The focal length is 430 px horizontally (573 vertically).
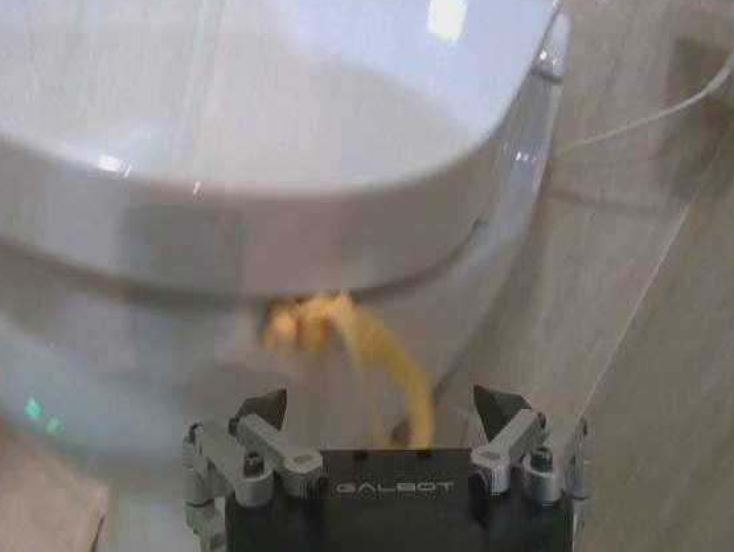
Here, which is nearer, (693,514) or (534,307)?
(693,514)

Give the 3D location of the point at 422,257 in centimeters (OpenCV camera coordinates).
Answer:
(3.2, -0.8, 24.3)

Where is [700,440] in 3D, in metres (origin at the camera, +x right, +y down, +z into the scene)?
(0.343, 0.127, 0.434)

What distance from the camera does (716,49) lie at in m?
0.600

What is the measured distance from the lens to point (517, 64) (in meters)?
0.350

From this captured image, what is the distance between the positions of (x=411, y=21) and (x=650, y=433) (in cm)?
47.0

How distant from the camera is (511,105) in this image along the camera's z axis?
0.324m

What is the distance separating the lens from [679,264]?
0.615 m

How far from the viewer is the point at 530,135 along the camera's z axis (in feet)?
1.829

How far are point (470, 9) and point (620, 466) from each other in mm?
479

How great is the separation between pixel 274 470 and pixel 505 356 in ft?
2.246

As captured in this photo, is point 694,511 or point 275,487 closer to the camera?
point 275,487

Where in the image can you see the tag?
(385, 348)

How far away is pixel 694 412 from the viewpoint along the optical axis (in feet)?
1.509

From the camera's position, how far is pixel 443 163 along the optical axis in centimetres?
23.0

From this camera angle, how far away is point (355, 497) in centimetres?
12.0

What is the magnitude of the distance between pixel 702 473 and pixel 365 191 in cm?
43.5

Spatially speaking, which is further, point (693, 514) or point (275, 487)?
point (693, 514)
